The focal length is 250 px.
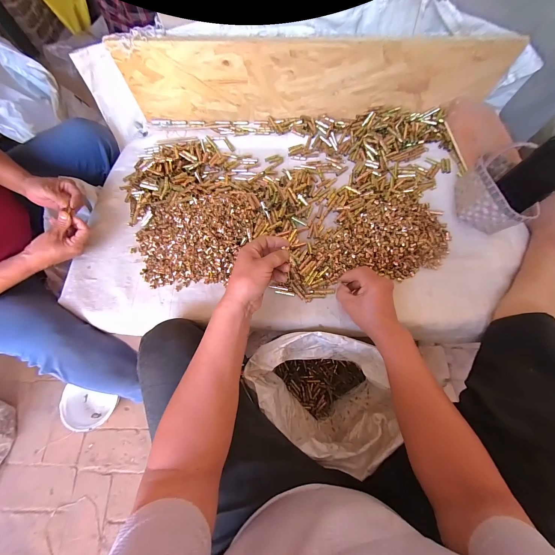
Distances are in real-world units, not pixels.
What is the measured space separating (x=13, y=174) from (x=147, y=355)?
20.48 inches

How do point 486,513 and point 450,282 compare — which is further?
point 450,282

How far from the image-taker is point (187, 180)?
0.617m

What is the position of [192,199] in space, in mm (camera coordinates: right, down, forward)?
(-200, -184, 592)

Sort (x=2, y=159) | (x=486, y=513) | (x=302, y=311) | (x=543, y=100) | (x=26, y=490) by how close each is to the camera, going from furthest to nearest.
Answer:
(x=26, y=490), (x=543, y=100), (x=2, y=159), (x=302, y=311), (x=486, y=513)

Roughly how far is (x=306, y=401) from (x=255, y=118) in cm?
81.6

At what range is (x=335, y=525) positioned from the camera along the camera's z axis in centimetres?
28.0

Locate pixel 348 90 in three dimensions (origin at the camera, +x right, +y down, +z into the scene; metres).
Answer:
(0.176, -0.465, 0.625)

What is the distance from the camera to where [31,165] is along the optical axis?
635mm

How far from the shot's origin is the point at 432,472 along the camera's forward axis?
1.098ft

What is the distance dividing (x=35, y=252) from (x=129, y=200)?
228 mm

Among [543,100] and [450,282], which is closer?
[450,282]

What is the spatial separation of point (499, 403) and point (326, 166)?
22.85 inches

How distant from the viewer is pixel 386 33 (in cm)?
54.3

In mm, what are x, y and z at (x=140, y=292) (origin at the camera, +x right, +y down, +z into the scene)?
(-288, 31, 528)

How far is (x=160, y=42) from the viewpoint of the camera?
1.773ft

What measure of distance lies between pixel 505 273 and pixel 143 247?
2.503ft

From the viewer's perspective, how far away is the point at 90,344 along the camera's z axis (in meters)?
0.520

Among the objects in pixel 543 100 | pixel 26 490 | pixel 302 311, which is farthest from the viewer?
pixel 26 490

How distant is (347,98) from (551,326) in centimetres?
63.9

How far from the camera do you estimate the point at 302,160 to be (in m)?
0.669

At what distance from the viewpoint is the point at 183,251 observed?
53.2cm

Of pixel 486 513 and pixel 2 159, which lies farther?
pixel 2 159
